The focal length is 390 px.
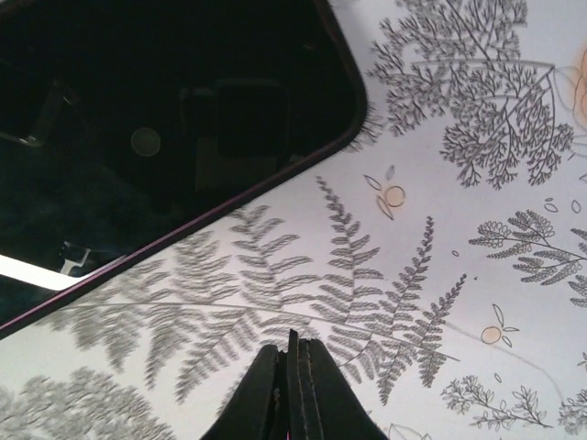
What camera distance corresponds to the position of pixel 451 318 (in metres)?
0.153

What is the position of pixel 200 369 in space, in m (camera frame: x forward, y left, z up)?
(0.144, 0.034, -0.056)

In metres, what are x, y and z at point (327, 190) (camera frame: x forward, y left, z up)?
(0.133, -0.012, 0.010)

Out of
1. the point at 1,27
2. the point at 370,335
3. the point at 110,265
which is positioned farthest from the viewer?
the point at 370,335

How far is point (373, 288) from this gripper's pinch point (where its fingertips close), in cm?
5.9

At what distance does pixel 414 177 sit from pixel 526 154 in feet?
0.138

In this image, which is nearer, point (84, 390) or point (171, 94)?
point (171, 94)

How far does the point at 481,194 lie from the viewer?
0.141m

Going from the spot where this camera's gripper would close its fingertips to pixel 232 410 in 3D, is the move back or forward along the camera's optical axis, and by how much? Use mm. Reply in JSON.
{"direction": "back", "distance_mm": 34}

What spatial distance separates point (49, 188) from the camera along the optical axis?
0.116m

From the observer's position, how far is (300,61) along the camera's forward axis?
0.120 meters

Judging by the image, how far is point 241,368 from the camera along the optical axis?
14.7cm

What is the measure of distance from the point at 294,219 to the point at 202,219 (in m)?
0.031

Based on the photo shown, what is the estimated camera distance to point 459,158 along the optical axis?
0.137 m

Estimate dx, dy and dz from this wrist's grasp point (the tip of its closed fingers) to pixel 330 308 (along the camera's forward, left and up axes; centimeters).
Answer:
(5.0, -1.3, 0.2)

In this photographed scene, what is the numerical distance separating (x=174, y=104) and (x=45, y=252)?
63 millimetres

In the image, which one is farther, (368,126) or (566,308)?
(566,308)

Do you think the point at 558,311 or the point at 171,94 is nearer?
the point at 171,94

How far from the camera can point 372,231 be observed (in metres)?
0.139

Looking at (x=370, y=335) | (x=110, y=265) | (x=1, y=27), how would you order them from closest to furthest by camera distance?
(x=1, y=27) → (x=110, y=265) → (x=370, y=335)

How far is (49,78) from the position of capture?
0.353 ft

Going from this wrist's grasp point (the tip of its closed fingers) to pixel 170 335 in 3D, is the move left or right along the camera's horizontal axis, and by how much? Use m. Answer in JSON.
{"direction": "left", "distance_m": 0.044}

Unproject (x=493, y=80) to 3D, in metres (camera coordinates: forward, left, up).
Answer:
(0.131, -0.067, 0.046)

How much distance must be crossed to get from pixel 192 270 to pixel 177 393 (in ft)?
0.164

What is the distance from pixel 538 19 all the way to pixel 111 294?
0.168 metres

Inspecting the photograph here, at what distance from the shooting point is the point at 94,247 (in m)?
0.124

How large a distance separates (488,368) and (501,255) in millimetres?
50
